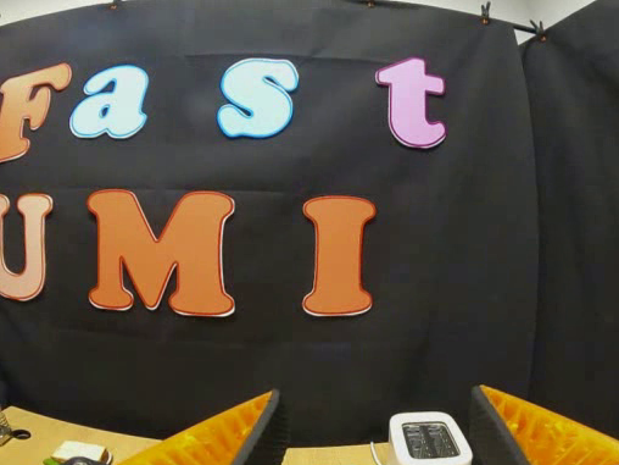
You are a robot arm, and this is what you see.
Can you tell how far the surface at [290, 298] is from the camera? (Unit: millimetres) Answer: approx. 887 mm
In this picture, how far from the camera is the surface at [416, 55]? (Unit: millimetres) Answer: approx. 987 mm
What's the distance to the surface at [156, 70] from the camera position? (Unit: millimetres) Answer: approx. 891 mm
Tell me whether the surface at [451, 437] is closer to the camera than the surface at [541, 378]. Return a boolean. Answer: true
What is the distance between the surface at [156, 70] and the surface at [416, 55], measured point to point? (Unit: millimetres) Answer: approx. 722 mm
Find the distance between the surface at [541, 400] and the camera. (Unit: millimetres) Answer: approx. 797 mm
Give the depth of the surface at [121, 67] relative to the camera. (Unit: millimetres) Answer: approx. 893 mm
